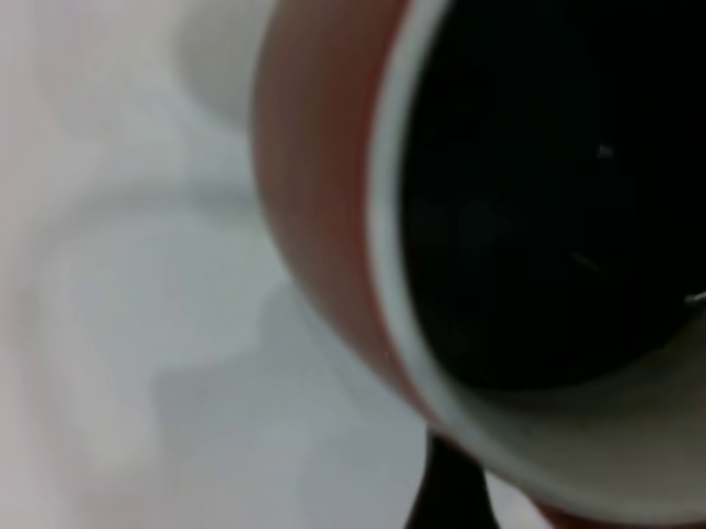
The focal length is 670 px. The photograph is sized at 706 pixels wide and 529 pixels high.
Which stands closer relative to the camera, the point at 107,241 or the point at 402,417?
the point at 107,241

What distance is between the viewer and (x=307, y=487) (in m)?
0.188

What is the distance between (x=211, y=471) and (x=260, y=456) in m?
0.014

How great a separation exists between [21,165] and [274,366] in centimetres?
7.6

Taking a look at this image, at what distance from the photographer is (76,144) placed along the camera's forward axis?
15.1 cm

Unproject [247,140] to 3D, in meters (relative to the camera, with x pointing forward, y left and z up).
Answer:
(0.158, 0.023, 0.031)

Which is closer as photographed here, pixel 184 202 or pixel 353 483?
pixel 184 202

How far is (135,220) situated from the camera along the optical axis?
15.8 centimetres

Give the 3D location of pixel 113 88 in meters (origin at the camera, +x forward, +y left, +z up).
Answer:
(0.149, 0.051, 0.040)

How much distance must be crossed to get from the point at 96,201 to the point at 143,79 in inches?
1.16

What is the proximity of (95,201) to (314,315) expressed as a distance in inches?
2.34

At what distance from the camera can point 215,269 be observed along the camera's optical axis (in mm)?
165

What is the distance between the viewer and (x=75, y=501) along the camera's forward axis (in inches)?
6.89

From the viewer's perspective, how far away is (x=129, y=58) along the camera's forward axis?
148 mm

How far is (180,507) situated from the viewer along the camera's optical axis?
7.15 inches

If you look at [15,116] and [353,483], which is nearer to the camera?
[15,116]

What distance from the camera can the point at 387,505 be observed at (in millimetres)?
195
